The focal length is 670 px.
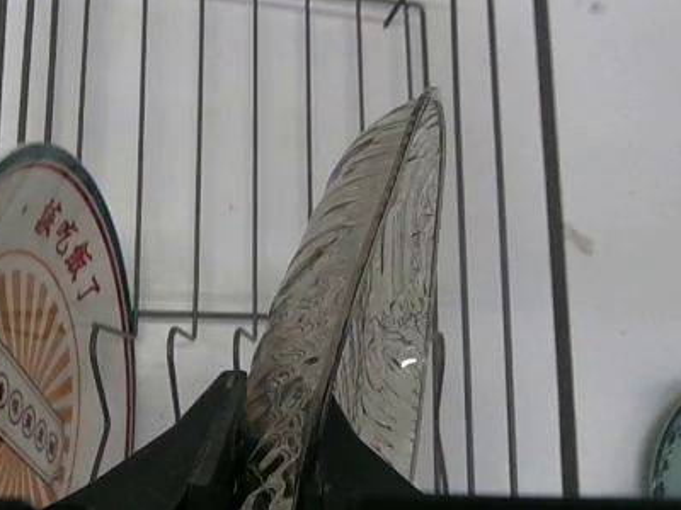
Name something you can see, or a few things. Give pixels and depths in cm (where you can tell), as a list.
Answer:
- translucent grey plate (373,269)
- dish rack (543,158): 44.5 cm
- orange sunburst (12,345): 22.6 cm

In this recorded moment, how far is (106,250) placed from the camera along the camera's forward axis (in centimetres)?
29.4

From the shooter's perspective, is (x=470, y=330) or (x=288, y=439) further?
(x=470, y=330)

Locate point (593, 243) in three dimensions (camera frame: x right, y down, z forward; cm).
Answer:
(16.2, -0.6, 44.2)

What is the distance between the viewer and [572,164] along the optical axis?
45.1 centimetres

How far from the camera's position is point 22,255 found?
234 mm

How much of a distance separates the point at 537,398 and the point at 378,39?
241 mm

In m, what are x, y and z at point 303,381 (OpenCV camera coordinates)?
(-0.006, 0.022, 0.114)

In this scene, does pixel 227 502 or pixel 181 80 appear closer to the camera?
pixel 227 502

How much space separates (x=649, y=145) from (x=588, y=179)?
58 mm

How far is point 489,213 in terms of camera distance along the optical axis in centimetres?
42.4

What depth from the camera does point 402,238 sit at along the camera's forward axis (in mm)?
185

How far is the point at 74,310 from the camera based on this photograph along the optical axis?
284mm

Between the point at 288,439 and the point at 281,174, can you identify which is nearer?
the point at 288,439

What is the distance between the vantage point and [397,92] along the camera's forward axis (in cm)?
42.5

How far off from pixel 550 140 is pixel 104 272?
29.8 centimetres

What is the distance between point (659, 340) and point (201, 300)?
295mm

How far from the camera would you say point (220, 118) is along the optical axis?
38.6 centimetres
